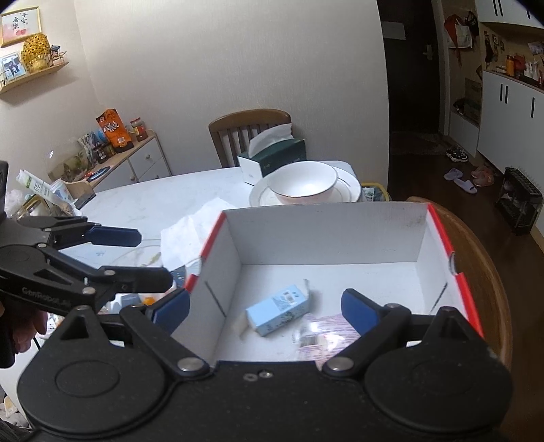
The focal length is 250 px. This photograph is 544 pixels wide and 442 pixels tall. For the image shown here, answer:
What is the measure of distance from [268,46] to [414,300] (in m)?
1.193

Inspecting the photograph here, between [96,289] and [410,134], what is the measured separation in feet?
10.290

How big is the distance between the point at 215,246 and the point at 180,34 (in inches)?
49.35

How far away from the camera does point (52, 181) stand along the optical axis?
849 millimetres

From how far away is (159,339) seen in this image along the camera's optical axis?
65 mm

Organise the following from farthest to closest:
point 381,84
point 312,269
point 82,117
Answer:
point 82,117
point 381,84
point 312,269

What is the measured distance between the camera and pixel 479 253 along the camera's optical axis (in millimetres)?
274

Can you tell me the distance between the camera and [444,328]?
6.8cm

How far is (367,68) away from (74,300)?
1.315 metres

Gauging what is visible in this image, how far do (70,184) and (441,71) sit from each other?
132.35 inches

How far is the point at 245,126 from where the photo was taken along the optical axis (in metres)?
1.239

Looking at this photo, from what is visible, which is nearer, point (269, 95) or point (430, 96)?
point (269, 95)

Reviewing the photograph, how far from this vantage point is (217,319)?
305 mm

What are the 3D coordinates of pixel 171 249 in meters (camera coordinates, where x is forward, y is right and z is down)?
(0.477, -0.189, 0.033)

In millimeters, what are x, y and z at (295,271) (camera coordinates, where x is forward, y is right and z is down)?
(374, 42, 58)

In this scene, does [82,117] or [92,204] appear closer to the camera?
[92,204]

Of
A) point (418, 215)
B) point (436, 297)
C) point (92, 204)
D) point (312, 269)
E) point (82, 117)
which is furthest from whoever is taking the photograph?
point (82, 117)

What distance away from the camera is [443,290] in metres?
0.220

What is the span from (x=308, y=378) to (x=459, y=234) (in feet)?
1.325

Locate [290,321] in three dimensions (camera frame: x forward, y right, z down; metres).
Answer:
(0.307, 0.029, 0.112)

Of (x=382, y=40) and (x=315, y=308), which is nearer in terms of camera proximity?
(x=315, y=308)

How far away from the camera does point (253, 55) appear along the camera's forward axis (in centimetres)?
100.2

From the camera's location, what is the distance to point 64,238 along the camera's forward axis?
17.3cm
